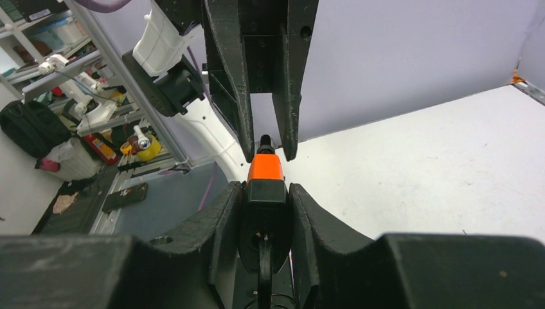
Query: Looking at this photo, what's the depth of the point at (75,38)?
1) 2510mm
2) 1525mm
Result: 1) 2510mm
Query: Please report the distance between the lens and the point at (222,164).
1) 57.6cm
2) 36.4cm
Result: 1) 57.6cm
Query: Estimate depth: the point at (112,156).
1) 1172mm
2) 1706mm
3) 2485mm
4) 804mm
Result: 3) 2485mm
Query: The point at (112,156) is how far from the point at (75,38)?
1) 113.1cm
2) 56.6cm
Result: 1) 113.1cm
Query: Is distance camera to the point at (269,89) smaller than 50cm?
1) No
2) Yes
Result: 2) Yes
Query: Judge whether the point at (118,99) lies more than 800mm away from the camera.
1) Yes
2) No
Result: 1) Yes
